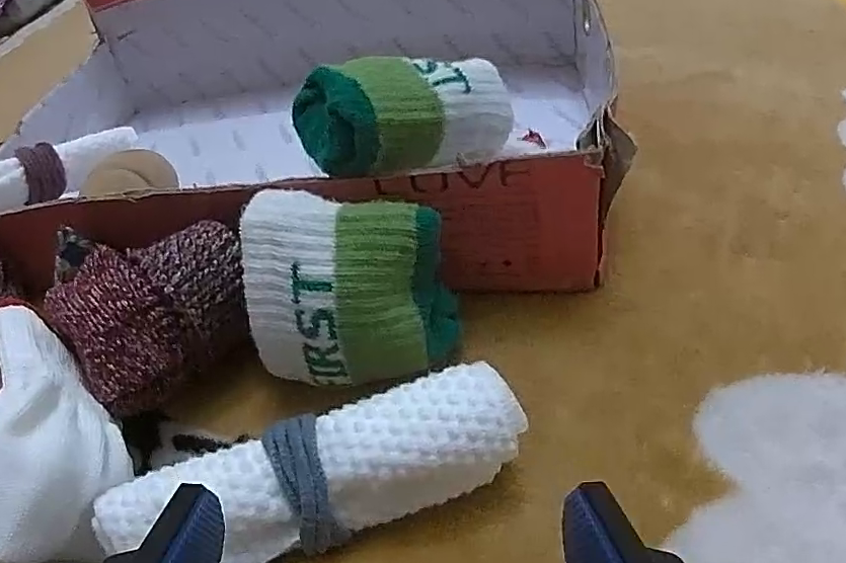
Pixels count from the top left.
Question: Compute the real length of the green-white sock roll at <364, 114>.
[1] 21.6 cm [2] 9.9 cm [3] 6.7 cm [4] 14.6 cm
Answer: [3]

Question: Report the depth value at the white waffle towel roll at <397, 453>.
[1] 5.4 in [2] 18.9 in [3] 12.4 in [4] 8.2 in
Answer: [1]

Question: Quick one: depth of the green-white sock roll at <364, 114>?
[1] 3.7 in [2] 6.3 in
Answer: [2]

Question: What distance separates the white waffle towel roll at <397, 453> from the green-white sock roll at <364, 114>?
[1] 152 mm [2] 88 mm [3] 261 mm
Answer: [2]

